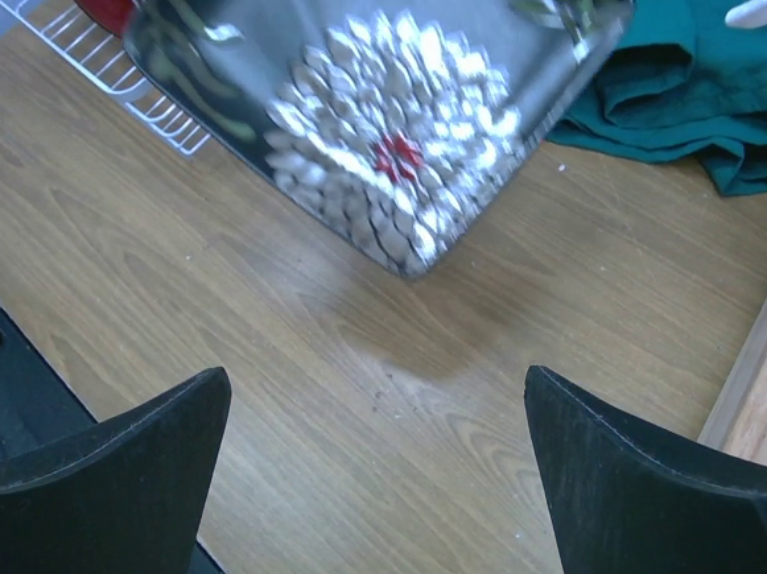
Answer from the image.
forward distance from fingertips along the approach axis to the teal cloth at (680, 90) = 31.0 cm
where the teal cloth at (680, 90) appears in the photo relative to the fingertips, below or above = above
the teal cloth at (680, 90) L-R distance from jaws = 23.3 cm to the right
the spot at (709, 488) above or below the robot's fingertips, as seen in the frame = below
